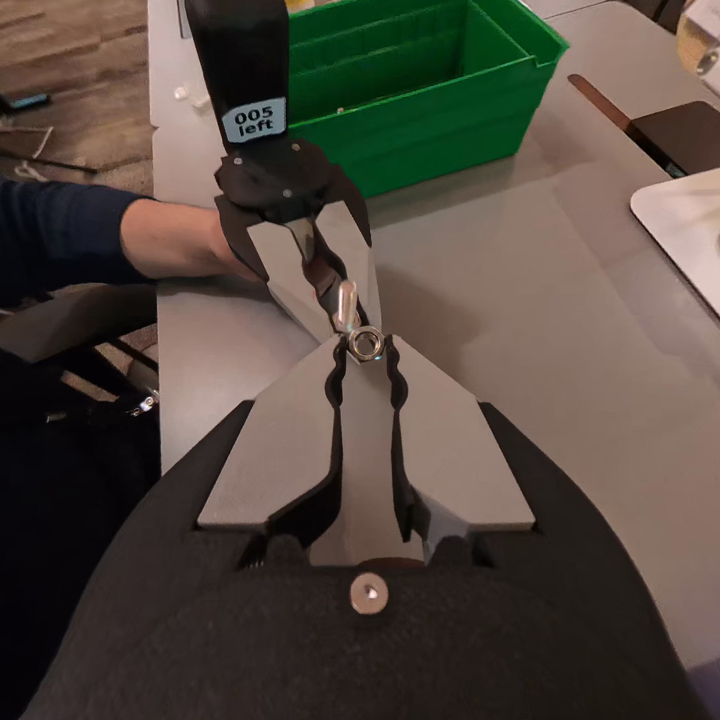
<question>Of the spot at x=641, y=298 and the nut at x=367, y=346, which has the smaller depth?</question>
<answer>I'd say the nut at x=367, y=346.</answer>
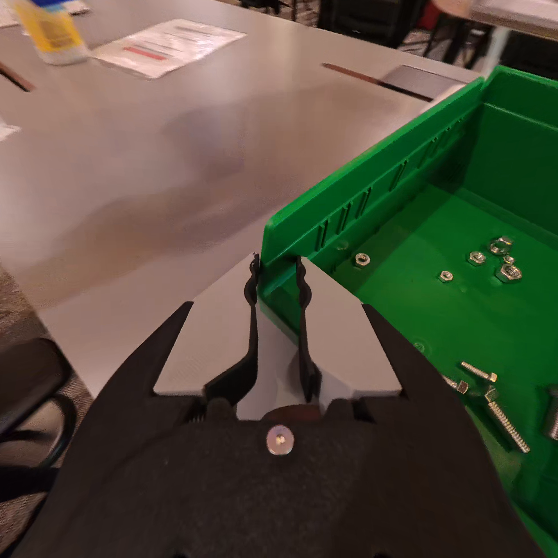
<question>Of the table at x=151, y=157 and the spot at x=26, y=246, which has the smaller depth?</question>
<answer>I'd say the spot at x=26, y=246.</answer>
